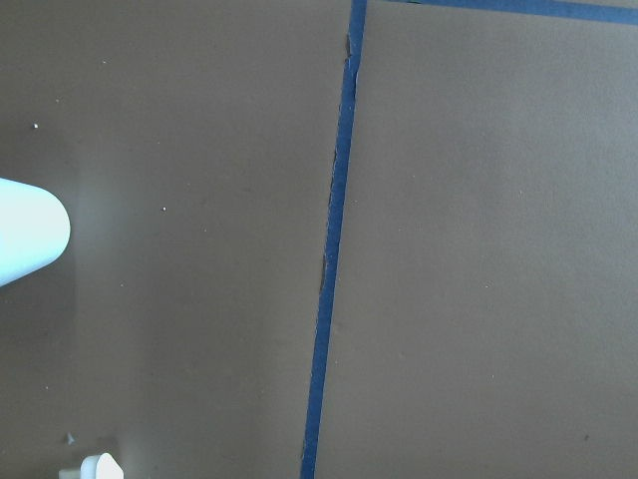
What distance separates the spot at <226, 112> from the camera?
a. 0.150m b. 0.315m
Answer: b.
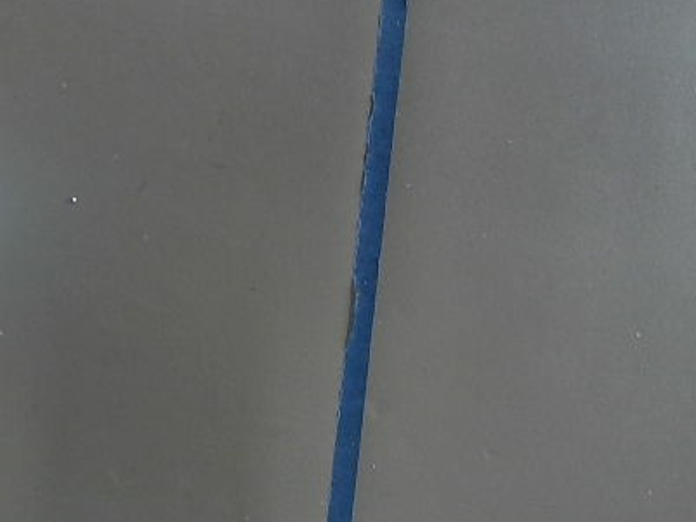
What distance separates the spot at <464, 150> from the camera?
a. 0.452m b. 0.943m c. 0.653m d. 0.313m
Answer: d.
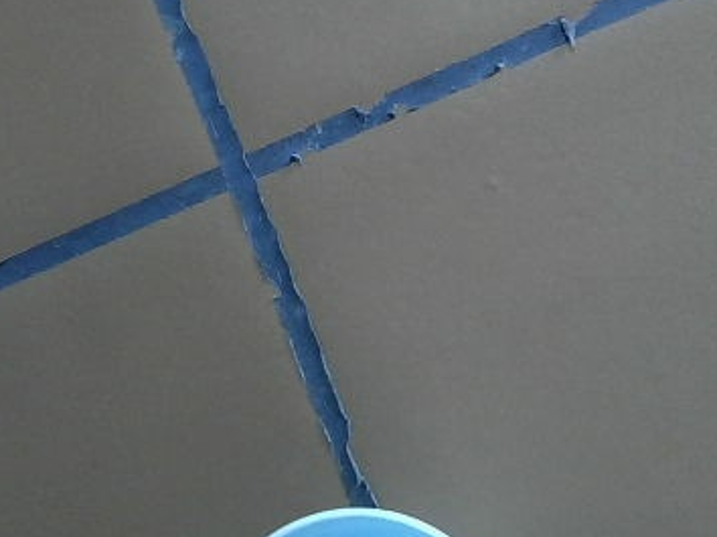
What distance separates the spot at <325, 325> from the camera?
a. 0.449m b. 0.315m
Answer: b.
